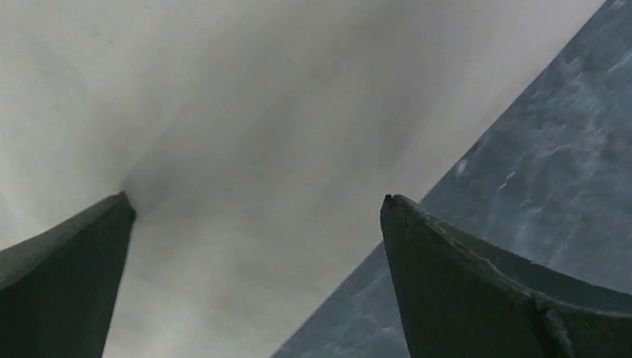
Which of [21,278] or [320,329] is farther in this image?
[320,329]

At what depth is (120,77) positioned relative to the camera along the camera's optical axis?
13.2cm

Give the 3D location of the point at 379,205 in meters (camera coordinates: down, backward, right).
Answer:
(0.009, -0.169, 0.021)

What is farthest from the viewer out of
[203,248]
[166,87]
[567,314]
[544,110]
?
[544,110]

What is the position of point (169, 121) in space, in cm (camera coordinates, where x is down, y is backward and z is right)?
(-1.7, -14.0, -4.4)

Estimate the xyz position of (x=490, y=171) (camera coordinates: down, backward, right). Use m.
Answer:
(-0.003, -0.182, 0.062)

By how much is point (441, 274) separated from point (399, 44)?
0.252 ft

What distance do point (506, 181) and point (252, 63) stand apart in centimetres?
10.4

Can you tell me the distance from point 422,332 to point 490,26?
0.098 m

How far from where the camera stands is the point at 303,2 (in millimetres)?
139

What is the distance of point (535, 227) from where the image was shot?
19.6cm

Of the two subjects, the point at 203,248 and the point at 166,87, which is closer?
the point at 166,87

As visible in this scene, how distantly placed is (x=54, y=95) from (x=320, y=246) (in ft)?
0.319

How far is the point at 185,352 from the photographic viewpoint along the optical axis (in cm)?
16.8

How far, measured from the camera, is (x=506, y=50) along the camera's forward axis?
0.162m

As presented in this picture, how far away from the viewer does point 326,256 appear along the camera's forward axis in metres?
0.170

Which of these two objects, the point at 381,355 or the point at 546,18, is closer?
the point at 546,18

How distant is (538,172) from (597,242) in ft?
0.146

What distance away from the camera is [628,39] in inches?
7.03

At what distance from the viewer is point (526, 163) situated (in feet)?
0.605

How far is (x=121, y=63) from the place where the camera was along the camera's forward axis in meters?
0.131

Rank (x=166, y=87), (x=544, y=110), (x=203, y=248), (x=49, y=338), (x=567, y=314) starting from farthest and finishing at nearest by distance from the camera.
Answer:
(x=544, y=110) → (x=203, y=248) → (x=166, y=87) → (x=49, y=338) → (x=567, y=314)

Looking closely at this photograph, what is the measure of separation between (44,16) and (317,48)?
0.255 feet
